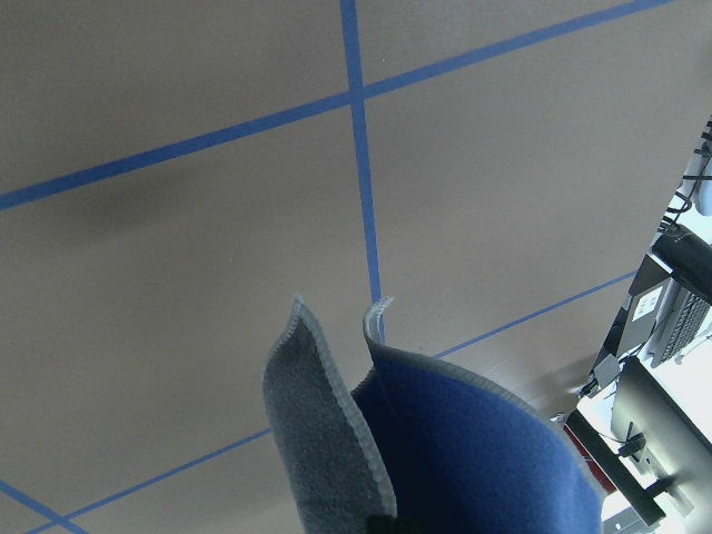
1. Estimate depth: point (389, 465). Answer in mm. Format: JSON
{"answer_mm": 173}
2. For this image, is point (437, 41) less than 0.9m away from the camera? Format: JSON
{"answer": true}
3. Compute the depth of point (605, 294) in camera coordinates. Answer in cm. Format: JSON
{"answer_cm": 74.8}
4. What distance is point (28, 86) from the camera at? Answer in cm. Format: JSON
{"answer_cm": 27.5}
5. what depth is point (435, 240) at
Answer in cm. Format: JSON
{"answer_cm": 50.6}
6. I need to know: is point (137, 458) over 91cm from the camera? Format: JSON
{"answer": false}
